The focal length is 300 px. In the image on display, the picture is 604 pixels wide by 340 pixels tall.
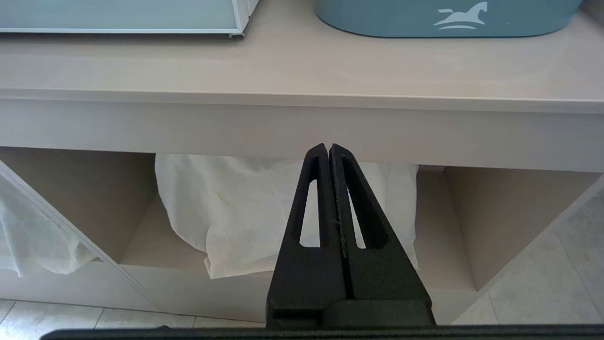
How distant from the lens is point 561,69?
32.0 centimetres

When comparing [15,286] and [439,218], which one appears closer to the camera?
[439,218]

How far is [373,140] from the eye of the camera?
1.126 feet

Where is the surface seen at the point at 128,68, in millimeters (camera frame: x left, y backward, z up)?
(199, -345, 114)

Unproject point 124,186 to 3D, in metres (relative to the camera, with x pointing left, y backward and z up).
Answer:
(0.430, -0.730, -0.040)

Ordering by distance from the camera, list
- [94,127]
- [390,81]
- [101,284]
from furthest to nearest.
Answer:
[101,284] → [94,127] → [390,81]

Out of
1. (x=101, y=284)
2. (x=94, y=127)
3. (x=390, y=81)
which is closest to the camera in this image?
(x=390, y=81)

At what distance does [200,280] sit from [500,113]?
2.327 feet

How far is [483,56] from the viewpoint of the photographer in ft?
1.115

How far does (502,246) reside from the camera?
0.576m

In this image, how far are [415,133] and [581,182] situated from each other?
262mm

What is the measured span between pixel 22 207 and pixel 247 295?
1.834ft

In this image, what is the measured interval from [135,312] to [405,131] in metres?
1.104

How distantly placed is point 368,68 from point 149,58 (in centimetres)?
25.3

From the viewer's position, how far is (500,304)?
101.4 cm

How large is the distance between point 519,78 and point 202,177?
19.94 inches

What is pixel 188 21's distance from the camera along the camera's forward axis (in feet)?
1.163

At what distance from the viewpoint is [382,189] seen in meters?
0.542

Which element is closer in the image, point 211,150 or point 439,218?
point 211,150

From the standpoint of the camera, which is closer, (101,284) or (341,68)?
(341,68)

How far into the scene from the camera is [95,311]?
3.391ft

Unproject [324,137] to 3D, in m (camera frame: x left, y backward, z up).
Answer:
(-0.023, -0.344, 0.036)

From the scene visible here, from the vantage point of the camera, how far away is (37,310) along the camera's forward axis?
104.5cm
